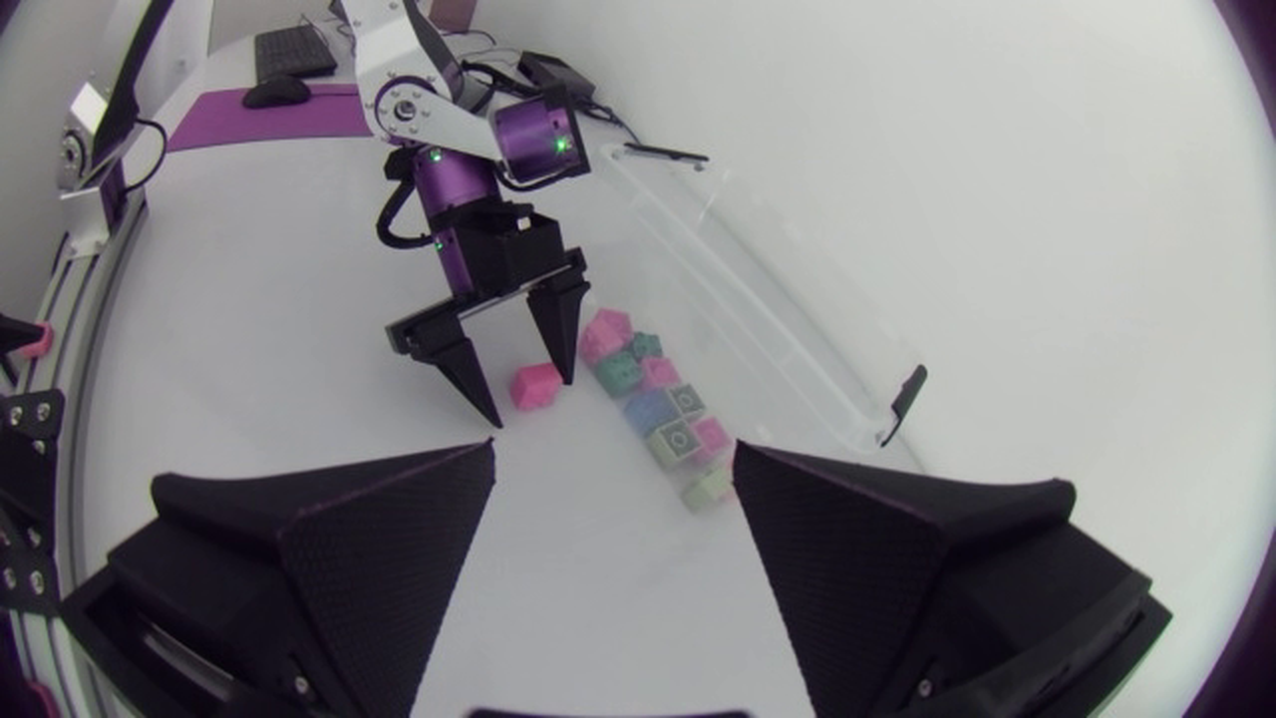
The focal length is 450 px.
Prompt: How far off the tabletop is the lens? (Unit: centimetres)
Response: 29.2 cm

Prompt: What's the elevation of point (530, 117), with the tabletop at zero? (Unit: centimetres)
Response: 19.8 cm

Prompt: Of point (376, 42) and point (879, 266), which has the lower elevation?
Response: Point (879, 266)

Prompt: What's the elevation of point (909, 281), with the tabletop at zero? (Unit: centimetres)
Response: 15.9 cm

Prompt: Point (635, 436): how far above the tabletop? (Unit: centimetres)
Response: 0.0 cm

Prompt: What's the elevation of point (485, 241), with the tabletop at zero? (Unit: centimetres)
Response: 12.8 cm

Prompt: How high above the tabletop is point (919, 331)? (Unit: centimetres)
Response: 12.0 cm

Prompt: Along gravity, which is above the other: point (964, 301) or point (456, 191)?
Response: Point (964, 301)

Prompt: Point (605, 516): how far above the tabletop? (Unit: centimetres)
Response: 0.0 cm

